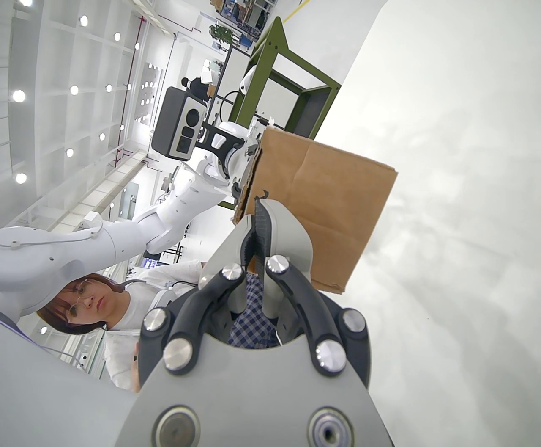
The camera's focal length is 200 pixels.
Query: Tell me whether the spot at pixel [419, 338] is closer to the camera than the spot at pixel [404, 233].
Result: Yep.
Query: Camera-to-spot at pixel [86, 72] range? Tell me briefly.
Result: Around 394.2cm.
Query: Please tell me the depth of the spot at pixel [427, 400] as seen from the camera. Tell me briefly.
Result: Roughly 20.1cm from the viewpoint.
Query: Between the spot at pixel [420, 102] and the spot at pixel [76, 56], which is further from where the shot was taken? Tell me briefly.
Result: The spot at pixel [76, 56] is more distant.
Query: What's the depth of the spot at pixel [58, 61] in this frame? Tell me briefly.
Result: It's about 329.1cm away.
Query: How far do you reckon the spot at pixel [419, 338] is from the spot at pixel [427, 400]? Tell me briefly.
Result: Straight line: 6.7cm.
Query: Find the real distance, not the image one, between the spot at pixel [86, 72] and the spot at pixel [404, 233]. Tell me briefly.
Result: Roughly 616.9cm.
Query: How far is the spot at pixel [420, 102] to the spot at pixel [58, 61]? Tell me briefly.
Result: Around 563.2cm, point to point.
